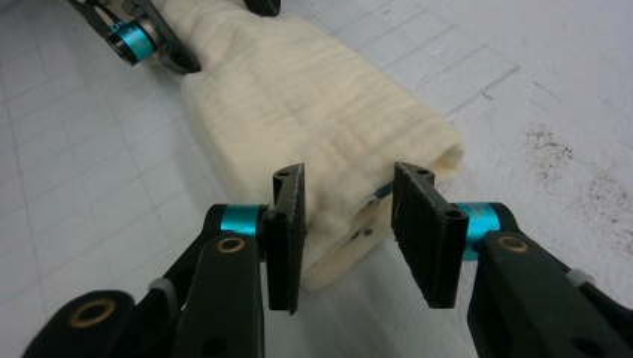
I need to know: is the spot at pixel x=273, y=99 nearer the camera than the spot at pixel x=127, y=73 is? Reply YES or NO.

YES

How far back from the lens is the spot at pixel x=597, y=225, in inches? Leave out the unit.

4.3

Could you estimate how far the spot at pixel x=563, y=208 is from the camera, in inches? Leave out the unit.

4.4

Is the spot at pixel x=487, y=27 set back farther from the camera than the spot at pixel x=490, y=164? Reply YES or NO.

YES

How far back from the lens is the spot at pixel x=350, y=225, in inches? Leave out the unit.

3.8

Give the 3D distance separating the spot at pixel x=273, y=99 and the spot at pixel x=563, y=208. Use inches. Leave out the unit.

4.4

